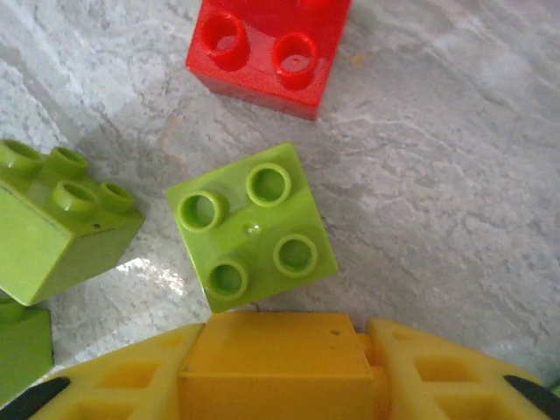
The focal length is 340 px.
Q: Estimate the green brick seen at (248, 218)'s real width, not how big it looks in the image. Roughly is fine.
A: 31 mm
Q: Camera distance of the green brick seen at (248, 218)? Roughly is fine.
A: 76 mm
